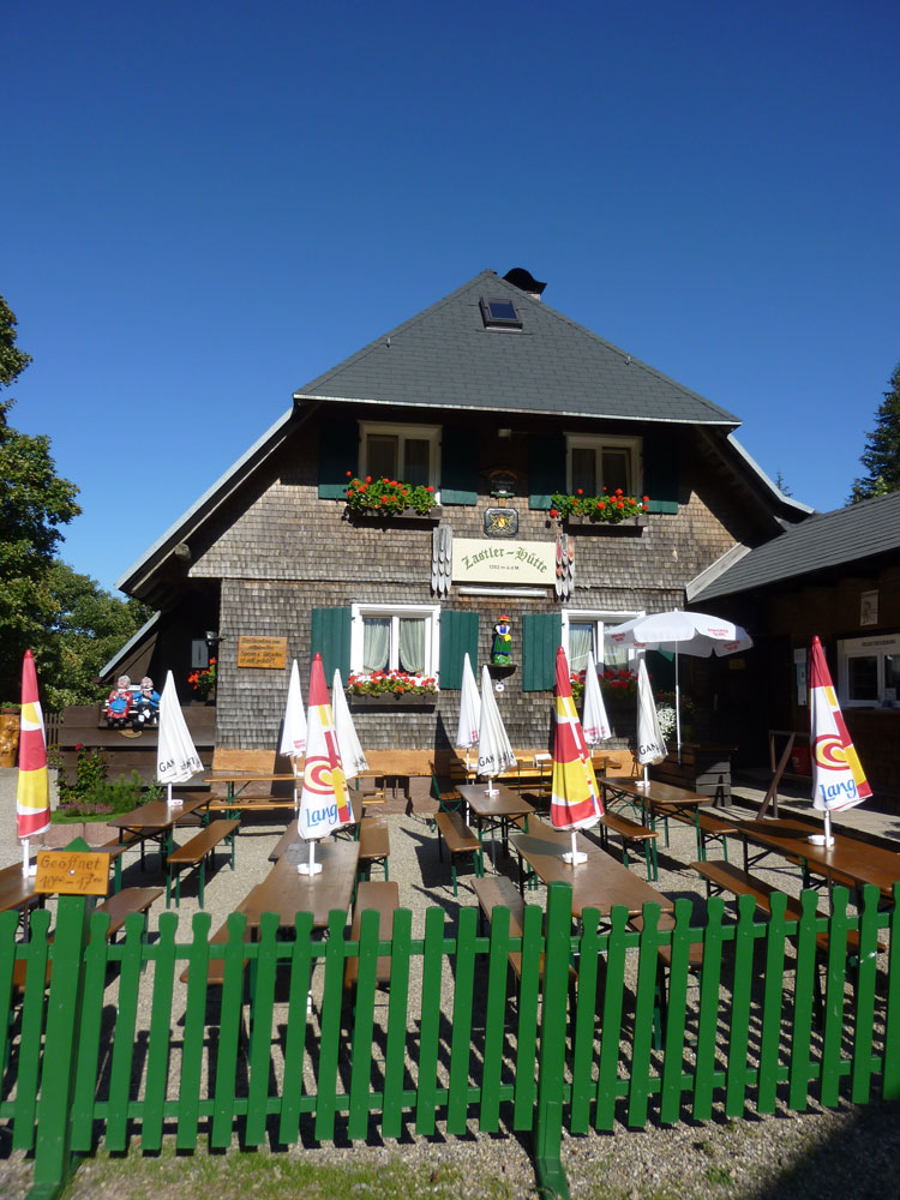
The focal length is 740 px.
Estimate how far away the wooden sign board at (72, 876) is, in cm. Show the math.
Edge pixels: (36, 872), (109, 874)
Real span ≈ 34.2 cm
Span in the image = √((109 − 36)² + (874 − 872)²) = 73 px
Distance from the camera = focal length × real span ÷ span in the image = 740 × 34.2 ÷ 73 = 346.7 cm
